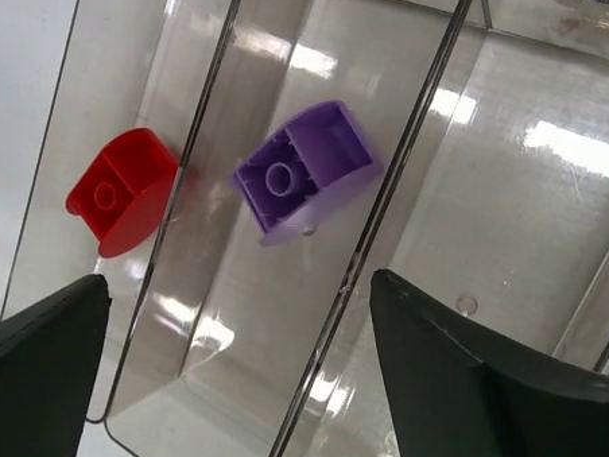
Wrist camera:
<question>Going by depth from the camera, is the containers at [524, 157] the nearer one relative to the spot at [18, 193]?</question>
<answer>Yes.</answer>
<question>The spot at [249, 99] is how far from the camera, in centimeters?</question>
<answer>23.7</answer>
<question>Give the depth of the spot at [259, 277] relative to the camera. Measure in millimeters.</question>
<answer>268</answer>
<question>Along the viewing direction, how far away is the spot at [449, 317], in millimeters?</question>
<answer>108</answer>
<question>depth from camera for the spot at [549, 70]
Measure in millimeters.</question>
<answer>213</answer>
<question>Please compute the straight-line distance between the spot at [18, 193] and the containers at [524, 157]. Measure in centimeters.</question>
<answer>29.1</answer>
